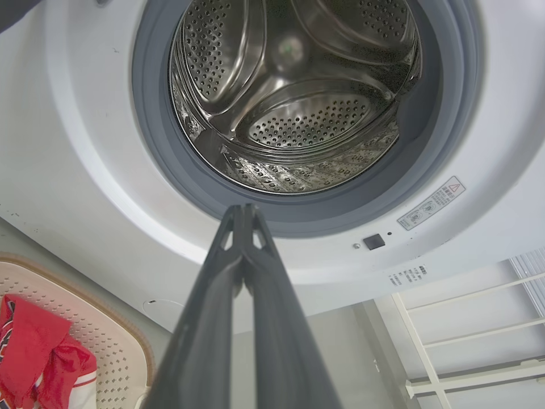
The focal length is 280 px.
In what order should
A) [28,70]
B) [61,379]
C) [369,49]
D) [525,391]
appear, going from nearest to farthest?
[28,70]
[61,379]
[369,49]
[525,391]

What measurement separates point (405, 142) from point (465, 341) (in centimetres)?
243.6

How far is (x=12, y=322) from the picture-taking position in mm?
309

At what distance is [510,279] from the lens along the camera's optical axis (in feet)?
6.596

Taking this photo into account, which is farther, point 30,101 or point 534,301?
point 534,301

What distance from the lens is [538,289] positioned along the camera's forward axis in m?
2.031

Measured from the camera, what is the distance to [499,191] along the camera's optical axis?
31.4cm

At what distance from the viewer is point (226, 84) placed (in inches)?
25.09

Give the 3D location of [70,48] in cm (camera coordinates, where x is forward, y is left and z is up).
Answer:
(25.9, 20.5, 15.9)

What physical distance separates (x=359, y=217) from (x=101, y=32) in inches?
13.80

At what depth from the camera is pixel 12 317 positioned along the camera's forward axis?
31.6cm

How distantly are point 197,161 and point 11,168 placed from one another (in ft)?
0.811

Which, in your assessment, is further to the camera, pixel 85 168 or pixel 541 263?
pixel 541 263

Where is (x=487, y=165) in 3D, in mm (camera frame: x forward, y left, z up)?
(310, -228, 42)

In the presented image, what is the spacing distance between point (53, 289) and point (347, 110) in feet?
2.178

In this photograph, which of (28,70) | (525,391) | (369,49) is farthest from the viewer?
(525,391)

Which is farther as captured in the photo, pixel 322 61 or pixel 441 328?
pixel 441 328

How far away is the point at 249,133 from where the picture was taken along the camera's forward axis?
2.332 feet

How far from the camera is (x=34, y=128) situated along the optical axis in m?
0.296

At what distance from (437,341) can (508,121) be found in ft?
7.876

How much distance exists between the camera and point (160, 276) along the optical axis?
1.478 ft

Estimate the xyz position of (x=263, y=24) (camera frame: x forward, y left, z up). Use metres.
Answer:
(0.558, 0.019, 0.367)

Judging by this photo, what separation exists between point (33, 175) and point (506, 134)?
0.552 metres
